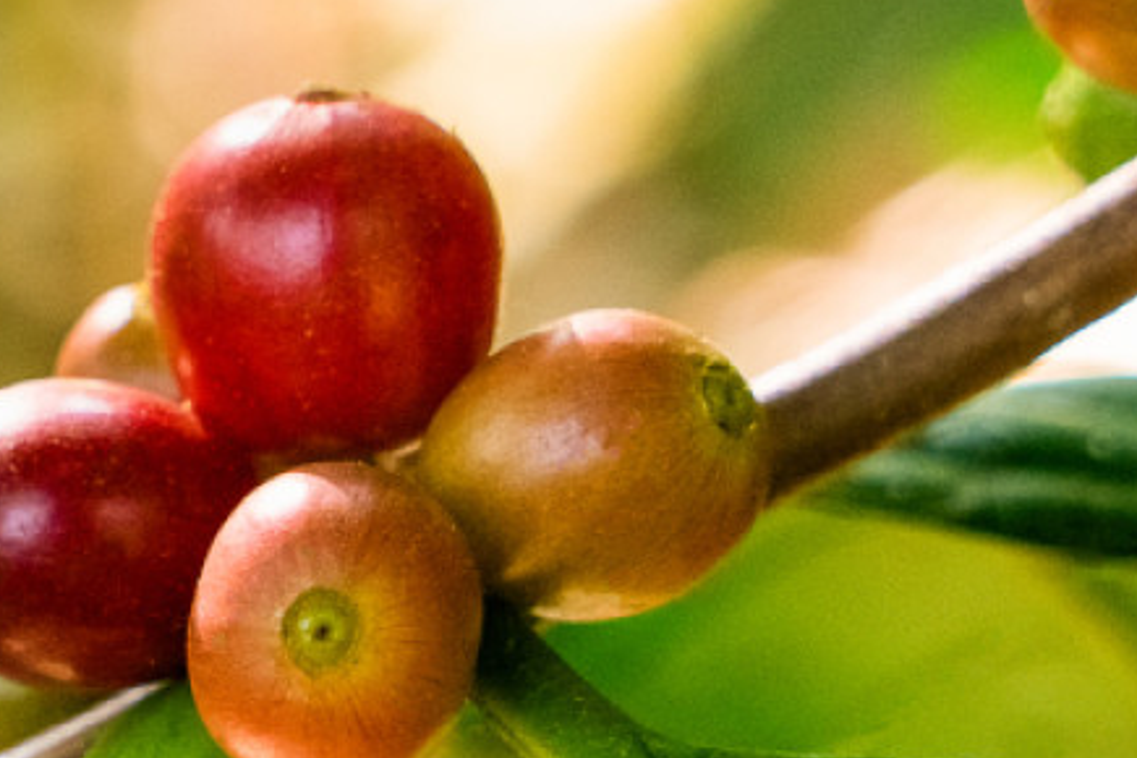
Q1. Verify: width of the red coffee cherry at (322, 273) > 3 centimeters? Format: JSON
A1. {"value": false}

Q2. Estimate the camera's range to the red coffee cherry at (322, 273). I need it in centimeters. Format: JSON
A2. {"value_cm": 11.8}

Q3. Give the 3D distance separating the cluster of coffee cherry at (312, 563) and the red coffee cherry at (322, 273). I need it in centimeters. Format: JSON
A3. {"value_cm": 1.4}

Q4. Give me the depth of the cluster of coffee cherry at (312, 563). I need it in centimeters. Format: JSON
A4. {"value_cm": 11.0}

